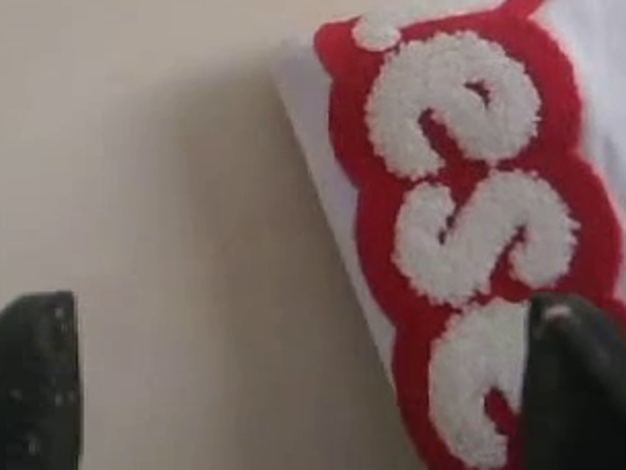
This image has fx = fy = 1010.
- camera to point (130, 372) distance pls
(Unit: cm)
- 30.0 cm
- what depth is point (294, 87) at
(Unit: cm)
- 29.0 cm
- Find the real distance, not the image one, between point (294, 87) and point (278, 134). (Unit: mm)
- 26 mm
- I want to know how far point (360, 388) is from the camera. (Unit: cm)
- 30.6 cm
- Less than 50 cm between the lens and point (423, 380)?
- yes
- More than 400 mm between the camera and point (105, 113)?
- no
